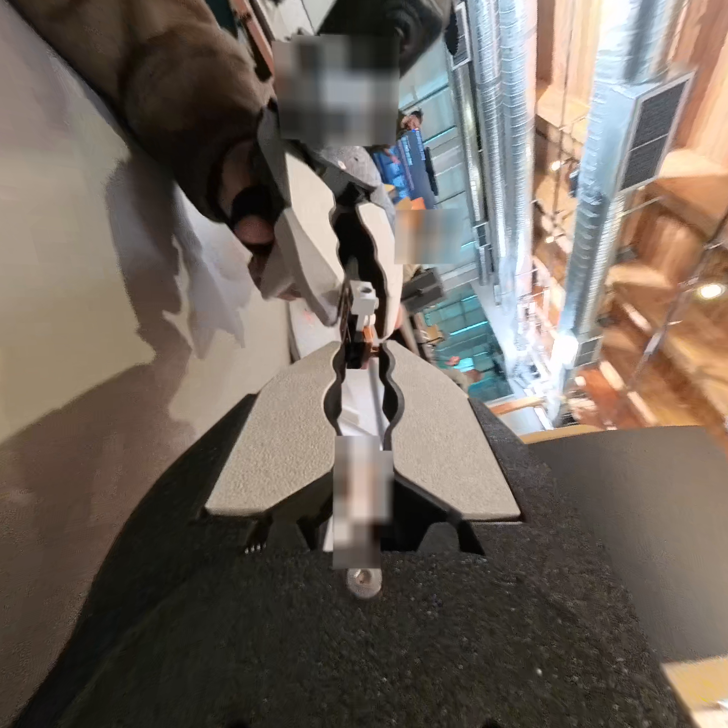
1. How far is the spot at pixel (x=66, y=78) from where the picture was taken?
18.3 centimetres
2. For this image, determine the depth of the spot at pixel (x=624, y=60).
190.9 centimetres
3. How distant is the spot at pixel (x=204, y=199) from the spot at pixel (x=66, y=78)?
9.0 centimetres
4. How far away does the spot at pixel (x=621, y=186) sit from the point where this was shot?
235.3 centimetres
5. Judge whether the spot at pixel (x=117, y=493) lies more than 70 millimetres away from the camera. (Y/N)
Y
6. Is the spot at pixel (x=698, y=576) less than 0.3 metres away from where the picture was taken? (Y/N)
N
